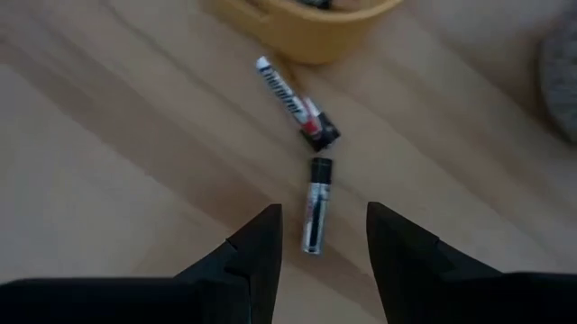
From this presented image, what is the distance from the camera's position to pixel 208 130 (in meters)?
0.137

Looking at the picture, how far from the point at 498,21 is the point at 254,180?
0.148 m

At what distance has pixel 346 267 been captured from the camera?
0.451 feet

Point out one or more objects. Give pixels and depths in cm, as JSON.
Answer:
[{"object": "yellow bin", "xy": [315, 26], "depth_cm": 8.9}]

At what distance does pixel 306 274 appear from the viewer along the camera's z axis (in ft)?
0.447

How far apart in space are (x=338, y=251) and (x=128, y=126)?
0.114m

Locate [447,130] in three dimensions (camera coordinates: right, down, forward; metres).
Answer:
(0.077, -0.016, 0.144)

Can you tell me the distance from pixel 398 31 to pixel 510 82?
63 millimetres

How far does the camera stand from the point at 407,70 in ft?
0.473

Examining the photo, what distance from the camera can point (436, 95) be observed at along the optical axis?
0.144m

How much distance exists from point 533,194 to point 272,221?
0.139 m

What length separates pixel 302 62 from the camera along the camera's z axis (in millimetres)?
138

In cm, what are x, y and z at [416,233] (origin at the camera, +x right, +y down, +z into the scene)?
(3.3, 1.8, 7.7)

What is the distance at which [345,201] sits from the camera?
0.456ft

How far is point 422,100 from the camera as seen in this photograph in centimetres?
14.4
